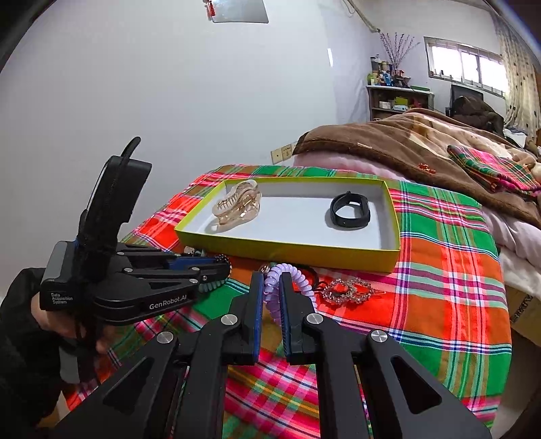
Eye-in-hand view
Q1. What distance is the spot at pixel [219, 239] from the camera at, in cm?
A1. 23.7 cm

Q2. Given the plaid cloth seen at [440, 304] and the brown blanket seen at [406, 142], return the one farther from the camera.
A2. the brown blanket

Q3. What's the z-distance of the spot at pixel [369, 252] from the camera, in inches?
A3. 6.9 in

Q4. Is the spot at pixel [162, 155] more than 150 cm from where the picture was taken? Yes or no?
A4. no

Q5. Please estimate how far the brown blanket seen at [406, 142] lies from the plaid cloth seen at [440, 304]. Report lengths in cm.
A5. 55.0 cm

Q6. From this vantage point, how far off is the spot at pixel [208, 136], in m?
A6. 0.939 m

